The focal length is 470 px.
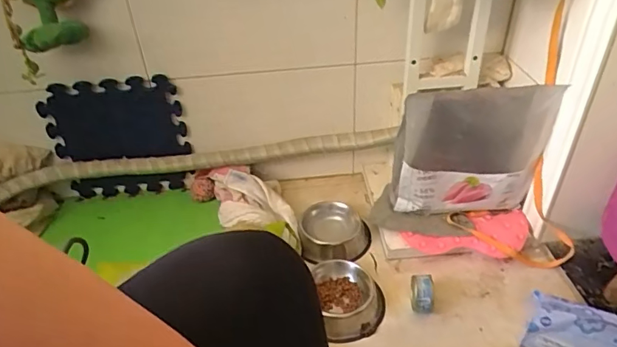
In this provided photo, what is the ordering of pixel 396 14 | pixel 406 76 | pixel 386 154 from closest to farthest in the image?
pixel 396 14
pixel 406 76
pixel 386 154

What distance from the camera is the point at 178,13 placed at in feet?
3.229

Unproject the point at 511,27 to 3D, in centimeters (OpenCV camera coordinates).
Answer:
(43.2, -31.2, 101.0)

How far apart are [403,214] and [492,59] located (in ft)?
1.300

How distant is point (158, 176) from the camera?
3.728 ft

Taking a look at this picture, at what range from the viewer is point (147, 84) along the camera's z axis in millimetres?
1027

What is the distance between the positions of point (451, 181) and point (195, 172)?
1.934 ft

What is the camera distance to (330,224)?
1.058 meters

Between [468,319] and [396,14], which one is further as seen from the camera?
[396,14]

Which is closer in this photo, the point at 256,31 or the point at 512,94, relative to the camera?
the point at 512,94

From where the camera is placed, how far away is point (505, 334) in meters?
0.839

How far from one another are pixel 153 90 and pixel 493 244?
791 mm

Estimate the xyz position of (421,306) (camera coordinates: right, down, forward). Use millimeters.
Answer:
(202, 238, 845)

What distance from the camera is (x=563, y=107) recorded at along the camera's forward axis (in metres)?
0.868

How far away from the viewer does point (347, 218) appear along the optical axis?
1.047m

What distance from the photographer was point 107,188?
1154mm

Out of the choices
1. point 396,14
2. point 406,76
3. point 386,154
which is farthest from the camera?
point 386,154

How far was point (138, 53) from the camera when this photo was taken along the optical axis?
40.14 inches

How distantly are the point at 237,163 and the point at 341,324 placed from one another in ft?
1.569

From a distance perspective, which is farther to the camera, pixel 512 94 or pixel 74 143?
pixel 74 143

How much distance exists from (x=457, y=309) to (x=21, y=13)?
95.4 cm

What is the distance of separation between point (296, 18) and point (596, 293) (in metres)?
0.801

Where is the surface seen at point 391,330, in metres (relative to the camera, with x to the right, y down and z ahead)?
(0.151, 0.288, 0.865)
